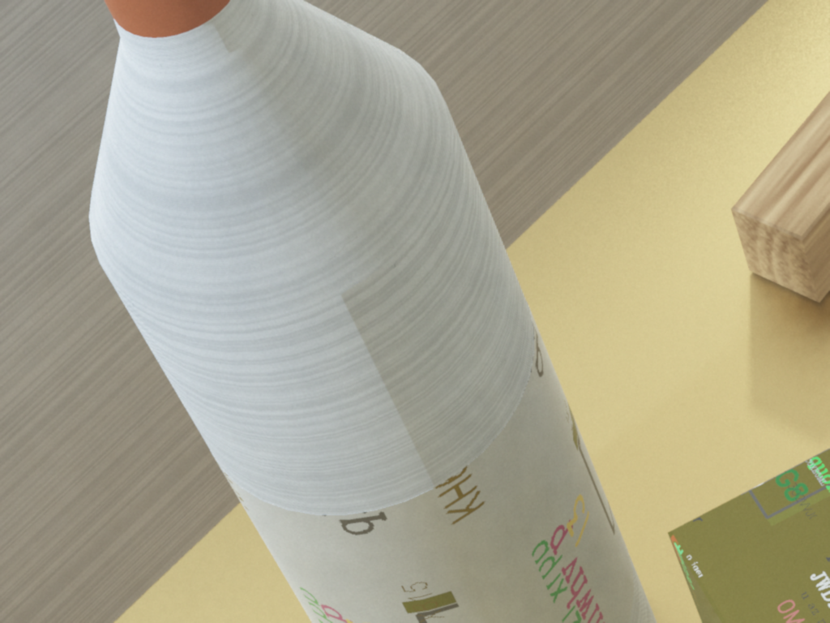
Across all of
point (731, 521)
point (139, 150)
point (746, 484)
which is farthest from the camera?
point (746, 484)

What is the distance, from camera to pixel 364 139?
602 mm

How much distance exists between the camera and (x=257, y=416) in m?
0.637

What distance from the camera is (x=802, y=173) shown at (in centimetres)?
85.0

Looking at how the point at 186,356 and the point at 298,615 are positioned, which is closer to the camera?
the point at 186,356

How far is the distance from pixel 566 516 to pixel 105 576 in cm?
55.3

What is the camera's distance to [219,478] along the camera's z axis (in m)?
1.251

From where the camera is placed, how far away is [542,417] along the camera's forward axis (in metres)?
0.686

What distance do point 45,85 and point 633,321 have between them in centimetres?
30.1

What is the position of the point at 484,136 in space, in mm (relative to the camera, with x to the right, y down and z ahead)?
(32, -81, 1266)

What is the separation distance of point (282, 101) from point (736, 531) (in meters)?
0.149

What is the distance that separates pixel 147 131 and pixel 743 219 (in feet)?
0.989

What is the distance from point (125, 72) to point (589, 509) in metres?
0.199

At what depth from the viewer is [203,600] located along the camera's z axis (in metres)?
0.856

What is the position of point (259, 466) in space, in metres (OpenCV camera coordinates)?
(-0.037, 0.037, 0.658)

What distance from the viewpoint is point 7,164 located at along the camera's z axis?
107.3cm

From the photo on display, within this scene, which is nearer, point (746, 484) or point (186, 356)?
point (186, 356)

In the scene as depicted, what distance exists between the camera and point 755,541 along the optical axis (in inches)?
25.03

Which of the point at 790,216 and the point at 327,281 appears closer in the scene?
the point at 327,281

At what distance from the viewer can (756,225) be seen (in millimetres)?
848

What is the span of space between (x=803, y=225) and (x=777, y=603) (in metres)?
0.235

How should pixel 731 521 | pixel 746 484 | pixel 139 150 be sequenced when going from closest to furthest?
pixel 139 150, pixel 731 521, pixel 746 484

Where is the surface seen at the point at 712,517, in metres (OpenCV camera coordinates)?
(0.070, 0.048, 0.643)
